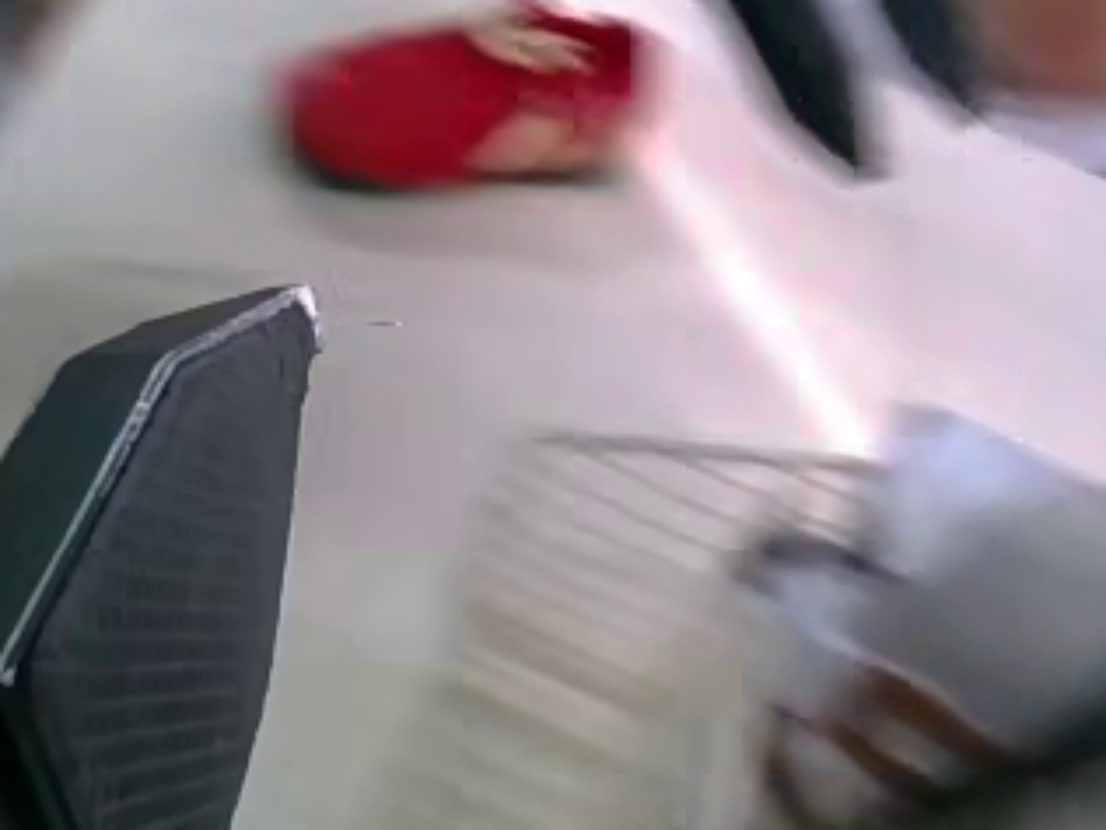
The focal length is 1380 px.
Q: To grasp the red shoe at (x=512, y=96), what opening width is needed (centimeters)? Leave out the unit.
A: 6.5
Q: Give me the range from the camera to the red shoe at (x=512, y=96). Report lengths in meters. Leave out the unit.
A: 0.548
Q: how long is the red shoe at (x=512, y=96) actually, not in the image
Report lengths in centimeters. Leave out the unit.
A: 14.2
